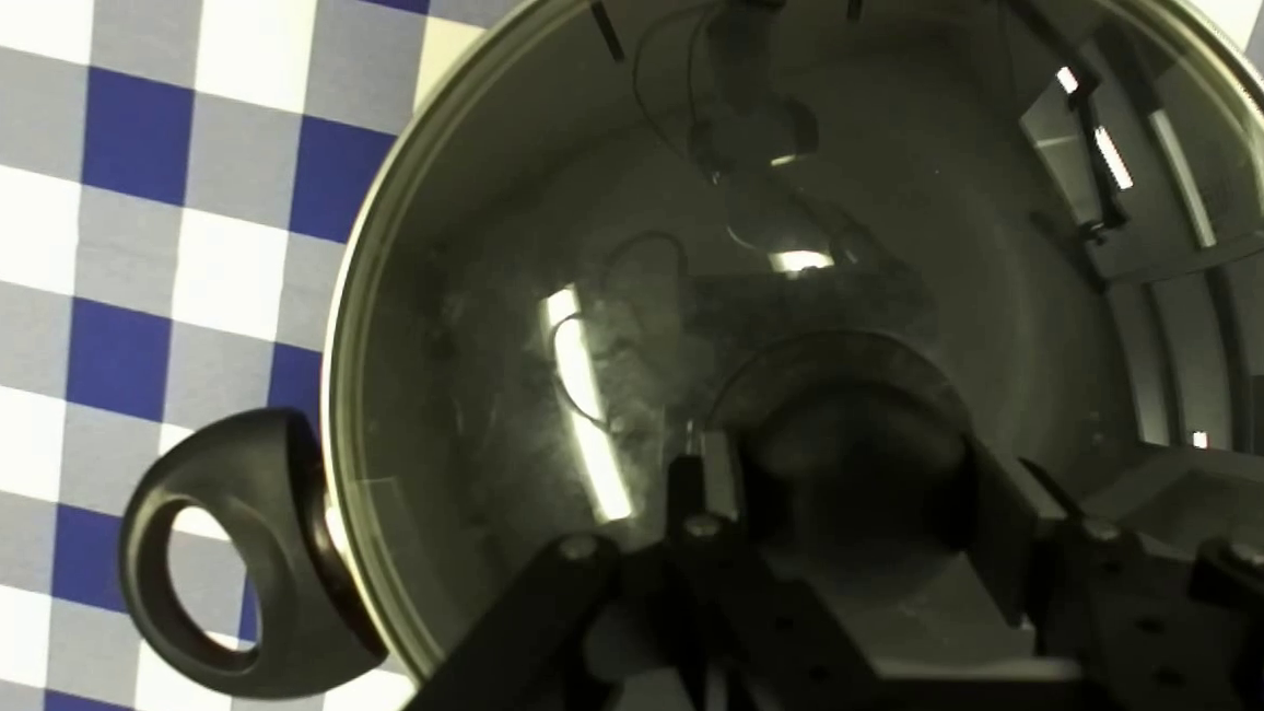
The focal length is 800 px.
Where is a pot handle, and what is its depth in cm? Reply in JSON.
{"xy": [242, 471], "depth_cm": 21.0}
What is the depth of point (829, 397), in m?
0.161
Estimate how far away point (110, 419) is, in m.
0.322
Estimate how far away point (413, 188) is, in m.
0.199
